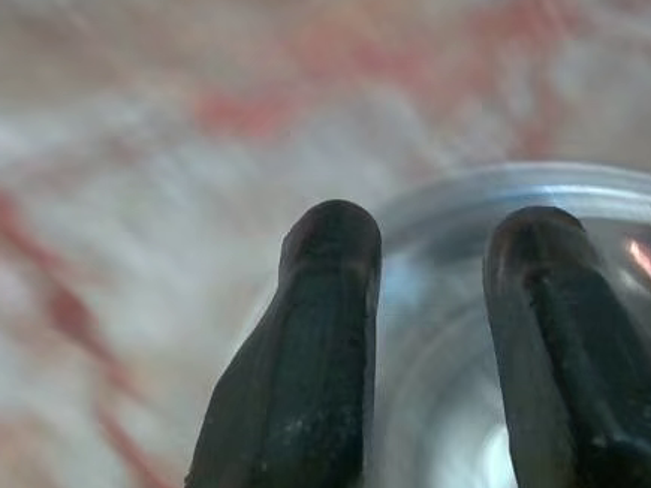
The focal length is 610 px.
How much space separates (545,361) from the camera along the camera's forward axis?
65mm

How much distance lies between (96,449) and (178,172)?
130 mm

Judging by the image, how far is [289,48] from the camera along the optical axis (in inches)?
13.88

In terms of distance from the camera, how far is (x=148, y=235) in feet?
0.85

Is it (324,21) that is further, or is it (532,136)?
(324,21)

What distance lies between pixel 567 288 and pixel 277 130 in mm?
240

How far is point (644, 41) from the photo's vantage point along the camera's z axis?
12.56 inches

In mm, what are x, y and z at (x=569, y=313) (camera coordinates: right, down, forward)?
(28, 8, 68)

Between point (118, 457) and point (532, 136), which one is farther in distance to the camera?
point (532, 136)

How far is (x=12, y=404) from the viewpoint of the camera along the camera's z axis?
0.21 m

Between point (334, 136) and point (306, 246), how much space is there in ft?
0.67

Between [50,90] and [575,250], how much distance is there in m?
0.34

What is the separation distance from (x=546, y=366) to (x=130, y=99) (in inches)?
12.30

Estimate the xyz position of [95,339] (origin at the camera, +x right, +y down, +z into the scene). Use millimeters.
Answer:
(-81, 33, 227)

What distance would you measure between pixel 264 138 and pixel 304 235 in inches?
7.99

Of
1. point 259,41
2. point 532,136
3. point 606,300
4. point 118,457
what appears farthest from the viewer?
point 259,41

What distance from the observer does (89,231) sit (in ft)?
0.87

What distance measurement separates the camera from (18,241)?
267mm

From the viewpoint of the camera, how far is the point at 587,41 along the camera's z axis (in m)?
0.33

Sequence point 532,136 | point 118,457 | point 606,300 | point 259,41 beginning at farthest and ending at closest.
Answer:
point 259,41, point 532,136, point 118,457, point 606,300

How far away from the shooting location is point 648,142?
26.0 cm

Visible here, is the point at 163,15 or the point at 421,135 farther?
the point at 163,15

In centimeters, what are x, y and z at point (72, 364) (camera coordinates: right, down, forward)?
(-8.6, 4.1, 22.1)
